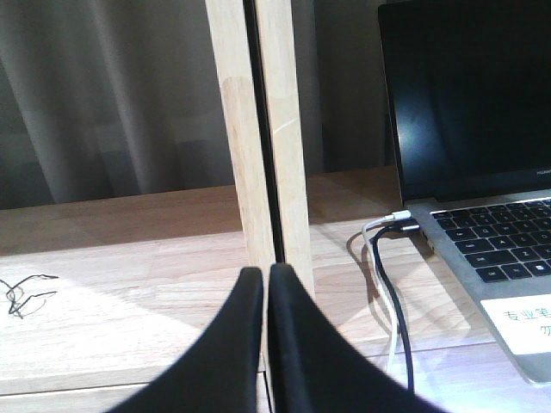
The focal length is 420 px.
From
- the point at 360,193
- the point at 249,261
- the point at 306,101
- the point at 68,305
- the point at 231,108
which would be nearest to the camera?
the point at 231,108

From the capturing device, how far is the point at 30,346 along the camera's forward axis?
346 millimetres

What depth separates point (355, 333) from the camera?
32.3cm

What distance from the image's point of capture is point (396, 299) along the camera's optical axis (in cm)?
33.0

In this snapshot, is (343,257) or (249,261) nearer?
(249,261)

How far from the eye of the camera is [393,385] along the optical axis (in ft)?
0.211

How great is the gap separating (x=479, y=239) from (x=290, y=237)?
0.208 meters

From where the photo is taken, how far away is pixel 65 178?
0.641 meters

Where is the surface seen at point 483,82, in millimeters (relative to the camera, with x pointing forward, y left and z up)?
(456, -232, 114)

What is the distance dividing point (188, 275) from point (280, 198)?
0.601ft

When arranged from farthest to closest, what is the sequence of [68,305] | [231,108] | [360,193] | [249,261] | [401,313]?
[360,193], [68,305], [401,313], [249,261], [231,108]

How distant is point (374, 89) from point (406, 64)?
0.489ft

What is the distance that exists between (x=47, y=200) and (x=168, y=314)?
0.430 metres

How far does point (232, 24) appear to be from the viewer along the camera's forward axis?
0.215 metres

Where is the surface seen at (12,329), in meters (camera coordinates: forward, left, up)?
(0.366, 0.215, -0.119)

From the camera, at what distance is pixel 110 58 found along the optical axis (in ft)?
1.894

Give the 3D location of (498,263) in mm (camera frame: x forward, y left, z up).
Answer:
(355, -193, -62)

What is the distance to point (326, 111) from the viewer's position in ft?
2.023

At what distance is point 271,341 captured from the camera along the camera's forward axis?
99 mm

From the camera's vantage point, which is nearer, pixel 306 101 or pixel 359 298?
pixel 359 298

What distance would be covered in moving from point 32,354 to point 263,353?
0.732 feet

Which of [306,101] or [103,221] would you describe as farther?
[306,101]

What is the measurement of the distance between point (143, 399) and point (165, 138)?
0.607m
